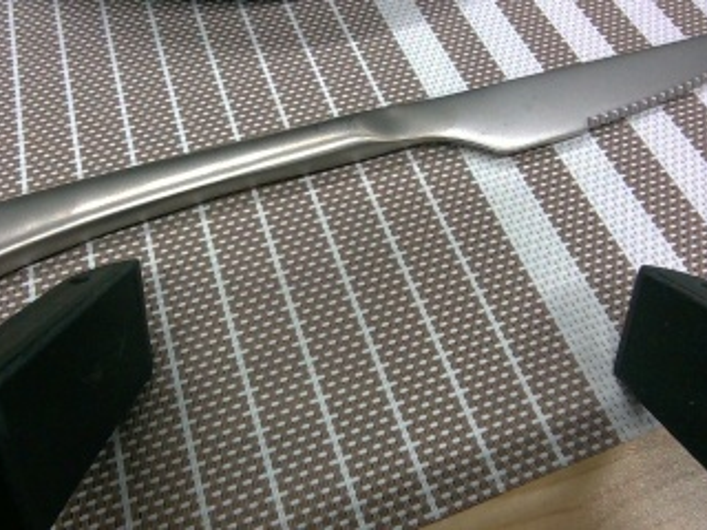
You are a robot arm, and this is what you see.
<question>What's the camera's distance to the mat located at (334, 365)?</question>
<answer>9.6cm</answer>
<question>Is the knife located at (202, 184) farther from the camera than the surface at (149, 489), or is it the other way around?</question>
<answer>the knife located at (202, 184)</answer>
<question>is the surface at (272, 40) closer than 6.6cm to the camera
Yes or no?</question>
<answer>no</answer>
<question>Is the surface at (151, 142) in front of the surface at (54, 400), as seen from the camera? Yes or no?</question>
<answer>no</answer>
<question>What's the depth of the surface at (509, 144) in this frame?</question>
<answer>11.6cm</answer>
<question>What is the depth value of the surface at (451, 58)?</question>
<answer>13.3cm</answer>
